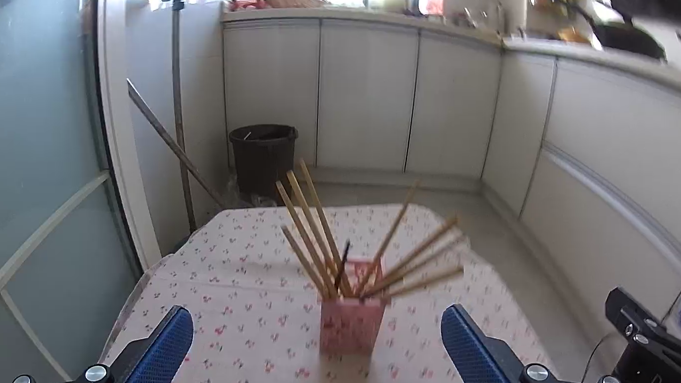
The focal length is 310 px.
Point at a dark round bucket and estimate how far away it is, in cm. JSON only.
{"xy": [262, 146], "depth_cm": 101.9}
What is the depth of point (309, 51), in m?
1.089
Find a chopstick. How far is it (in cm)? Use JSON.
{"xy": [372, 266], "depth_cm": 35.0}
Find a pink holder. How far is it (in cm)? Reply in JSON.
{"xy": [350, 322], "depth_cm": 32.8}
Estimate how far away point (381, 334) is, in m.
0.389
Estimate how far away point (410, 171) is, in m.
1.359
